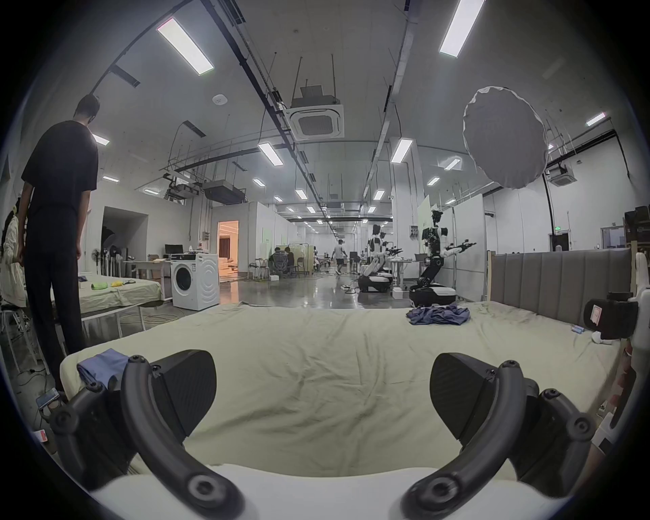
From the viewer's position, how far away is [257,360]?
517 millimetres

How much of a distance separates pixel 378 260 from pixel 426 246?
1535 mm

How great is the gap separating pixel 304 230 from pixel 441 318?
26.845 feet

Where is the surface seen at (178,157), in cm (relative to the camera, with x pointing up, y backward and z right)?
(442.8, -584.3, -624.6)

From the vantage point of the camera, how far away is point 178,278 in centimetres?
238.9

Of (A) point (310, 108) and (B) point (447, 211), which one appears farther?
(B) point (447, 211)

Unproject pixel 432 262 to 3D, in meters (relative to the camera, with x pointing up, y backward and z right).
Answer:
(-0.024, -2.648, 1.647)

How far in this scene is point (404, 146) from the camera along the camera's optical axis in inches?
151.80

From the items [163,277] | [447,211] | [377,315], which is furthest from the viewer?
[447,211]

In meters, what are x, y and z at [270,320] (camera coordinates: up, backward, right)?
(-0.305, -0.936, -0.281)

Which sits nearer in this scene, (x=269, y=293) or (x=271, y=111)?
(x=271, y=111)

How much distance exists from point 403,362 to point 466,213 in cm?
339.8

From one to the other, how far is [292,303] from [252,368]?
3.08 m

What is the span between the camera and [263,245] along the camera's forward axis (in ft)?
25.68

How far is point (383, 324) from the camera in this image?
0.87 meters

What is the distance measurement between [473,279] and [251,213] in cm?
771.6

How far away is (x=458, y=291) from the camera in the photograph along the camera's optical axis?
3125mm

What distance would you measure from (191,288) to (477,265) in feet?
14.60

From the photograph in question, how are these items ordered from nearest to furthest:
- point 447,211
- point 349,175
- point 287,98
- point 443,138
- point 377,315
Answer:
point 377,315, point 447,211, point 287,98, point 443,138, point 349,175

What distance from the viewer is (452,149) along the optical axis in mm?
5892

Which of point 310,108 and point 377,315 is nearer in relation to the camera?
point 377,315

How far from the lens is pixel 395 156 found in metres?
4.43

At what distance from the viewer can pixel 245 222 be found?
7.45 m
